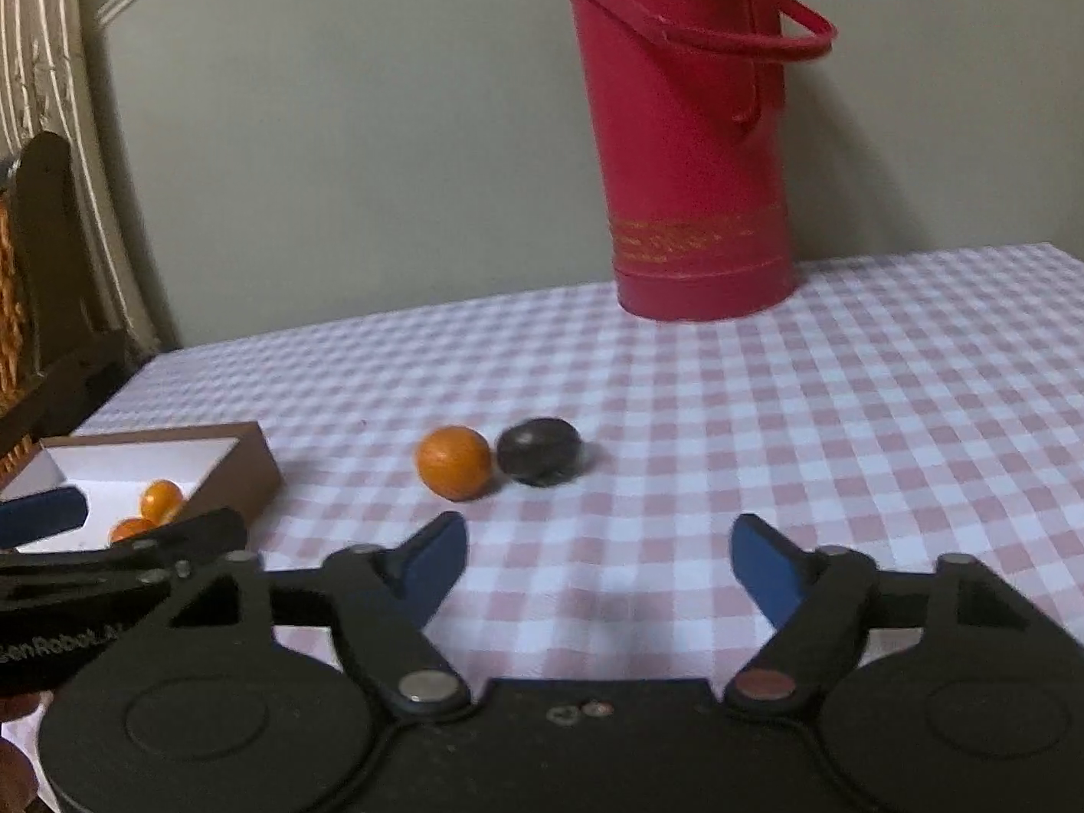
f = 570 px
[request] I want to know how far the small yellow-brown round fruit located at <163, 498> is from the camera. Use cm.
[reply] Around 27.1 cm.
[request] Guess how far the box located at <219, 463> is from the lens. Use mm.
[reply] Roughly 257 mm.
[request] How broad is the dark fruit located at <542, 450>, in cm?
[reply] About 4.0 cm.
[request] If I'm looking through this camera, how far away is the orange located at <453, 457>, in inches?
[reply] About 10.4 in.
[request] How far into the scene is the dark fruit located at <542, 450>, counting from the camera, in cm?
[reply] That's 26.0 cm.
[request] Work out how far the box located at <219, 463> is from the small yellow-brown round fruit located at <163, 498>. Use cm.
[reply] About 7.0 cm, straight-line.
